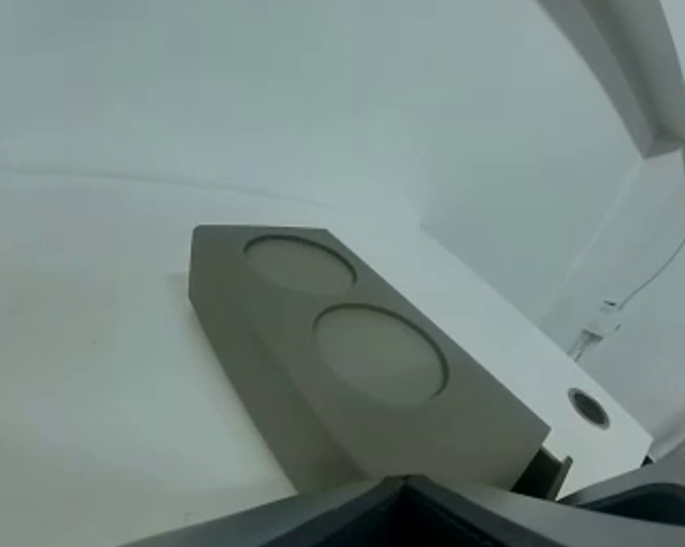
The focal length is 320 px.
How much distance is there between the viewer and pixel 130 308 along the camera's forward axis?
24.0cm

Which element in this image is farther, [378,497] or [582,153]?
[582,153]

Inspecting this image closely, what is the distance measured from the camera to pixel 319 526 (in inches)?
2.43

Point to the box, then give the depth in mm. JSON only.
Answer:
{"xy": [361, 355], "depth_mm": 169}

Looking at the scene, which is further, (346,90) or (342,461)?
(346,90)

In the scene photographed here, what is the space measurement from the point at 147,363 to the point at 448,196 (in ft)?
2.23

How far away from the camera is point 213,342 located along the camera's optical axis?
0.22 metres

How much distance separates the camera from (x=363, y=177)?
614 millimetres

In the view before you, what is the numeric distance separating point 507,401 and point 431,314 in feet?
0.73

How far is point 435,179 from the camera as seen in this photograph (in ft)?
2.21

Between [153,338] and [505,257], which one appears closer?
[153,338]

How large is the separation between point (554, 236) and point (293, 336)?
1.15 metres

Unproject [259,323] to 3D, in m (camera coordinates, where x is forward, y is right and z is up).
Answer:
(0.168, -0.044, -0.025)

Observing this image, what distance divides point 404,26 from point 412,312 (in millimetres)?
508

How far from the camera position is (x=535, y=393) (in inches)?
11.76

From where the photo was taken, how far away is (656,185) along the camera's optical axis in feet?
3.21

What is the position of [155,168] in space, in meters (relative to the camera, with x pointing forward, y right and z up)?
(0.465, -0.282, 0.162)

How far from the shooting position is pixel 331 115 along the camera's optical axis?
1.721 feet
